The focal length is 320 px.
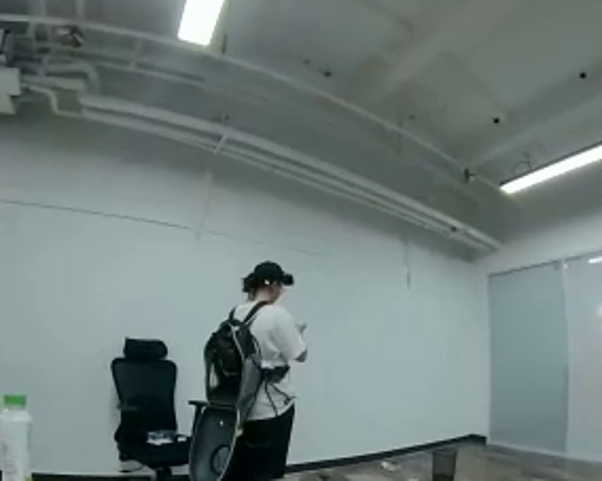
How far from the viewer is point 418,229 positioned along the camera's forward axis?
4169mm

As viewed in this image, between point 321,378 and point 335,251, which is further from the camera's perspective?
point 335,251

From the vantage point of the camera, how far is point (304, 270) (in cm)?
314.3

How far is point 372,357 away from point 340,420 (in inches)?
30.48

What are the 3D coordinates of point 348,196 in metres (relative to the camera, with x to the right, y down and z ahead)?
(0.480, -0.462, 3.301)

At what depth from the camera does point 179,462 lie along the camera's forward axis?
1.607 metres

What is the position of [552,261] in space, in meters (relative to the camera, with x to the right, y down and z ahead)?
(3.173, 0.107, 3.425)

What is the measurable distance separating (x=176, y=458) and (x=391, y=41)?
3.700 m

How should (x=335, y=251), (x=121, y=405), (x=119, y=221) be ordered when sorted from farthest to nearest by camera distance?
1. (x=335, y=251)
2. (x=119, y=221)
3. (x=121, y=405)

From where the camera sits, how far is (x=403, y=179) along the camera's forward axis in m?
4.009

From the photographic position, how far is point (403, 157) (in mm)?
3595

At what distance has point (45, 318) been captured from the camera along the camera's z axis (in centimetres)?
196.8

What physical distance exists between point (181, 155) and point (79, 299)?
1.531 meters

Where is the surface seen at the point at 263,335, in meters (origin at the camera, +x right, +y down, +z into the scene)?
(-0.206, 0.507, 1.658)

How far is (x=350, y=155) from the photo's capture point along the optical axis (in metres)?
3.696

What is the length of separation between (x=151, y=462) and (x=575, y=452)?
427.4 cm

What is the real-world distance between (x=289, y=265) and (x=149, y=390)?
1.672 meters

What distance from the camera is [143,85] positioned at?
269.1 cm

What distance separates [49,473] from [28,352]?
90.0cm

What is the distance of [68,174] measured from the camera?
2389 millimetres

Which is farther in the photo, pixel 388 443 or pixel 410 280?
pixel 410 280

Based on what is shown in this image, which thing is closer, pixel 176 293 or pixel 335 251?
pixel 176 293

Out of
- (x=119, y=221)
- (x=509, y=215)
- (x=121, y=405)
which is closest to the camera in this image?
(x=121, y=405)
